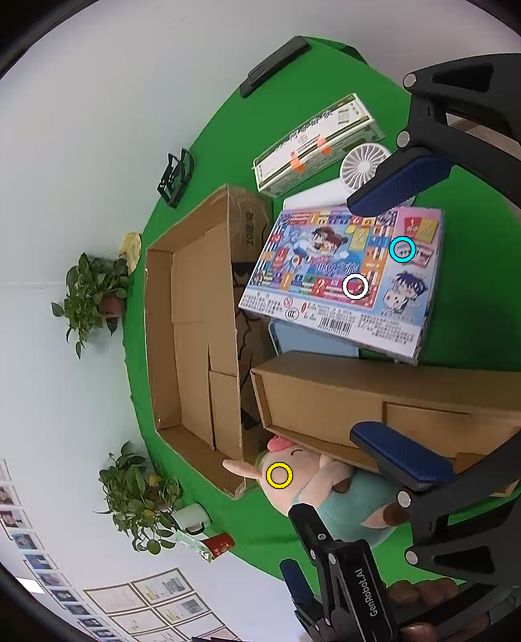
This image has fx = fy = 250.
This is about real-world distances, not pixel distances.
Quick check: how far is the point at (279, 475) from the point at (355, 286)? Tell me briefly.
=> Approximately 17.9cm.
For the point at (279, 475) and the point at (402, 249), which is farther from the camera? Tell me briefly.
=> That would be the point at (279, 475).
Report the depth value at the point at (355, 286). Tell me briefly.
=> Depth: 18.0cm.
